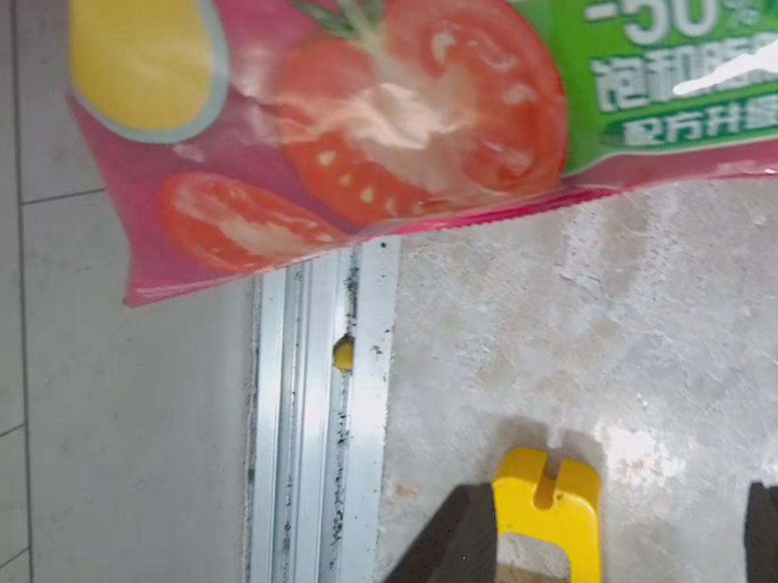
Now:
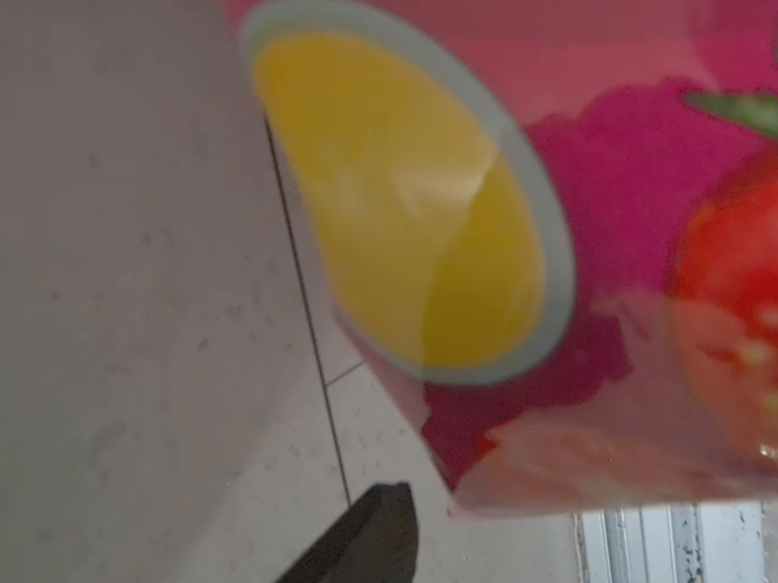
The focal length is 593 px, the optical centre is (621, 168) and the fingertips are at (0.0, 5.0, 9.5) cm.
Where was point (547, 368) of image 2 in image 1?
[206, 135]
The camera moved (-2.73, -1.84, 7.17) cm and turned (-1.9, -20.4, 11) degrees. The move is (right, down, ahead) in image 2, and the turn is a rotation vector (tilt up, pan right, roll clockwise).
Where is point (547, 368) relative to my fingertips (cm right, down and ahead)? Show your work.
In image 1: (206, 135)
Lens distortion: small
Without the rotation = (206, 135) rotated by (1.9, 20.4, -11) degrees = (465, 171)
Parallax in y = 171 - 368 = -197 px
Pixels from centre = 171 - 168 = 3 px
Depth = (focal length * move down - pixels from centre * move ahead) / parallax = (593 * (-1.84) - 3 * 7.17) / (-197) = (-1091.12 - 21.51) / (-197) = -1112.63 / (-197) = 5.6 cm
Right of the camera = (x - centre x) * depth / focal length = (547 - 621) * 5.6 / 593 = -0.7 cm
Down from the camera = (y - centre y) * depth / focal length = (368 - 168) * 5.6 / 593 = 1.9 cm
Offset = (right, down, depth) - fingertips = (-0.7, 1.9, 5.6) - (0.0, 5.0, 9.5) = (-0.7, -3.1, -3.9) cm
Between the fingers? no
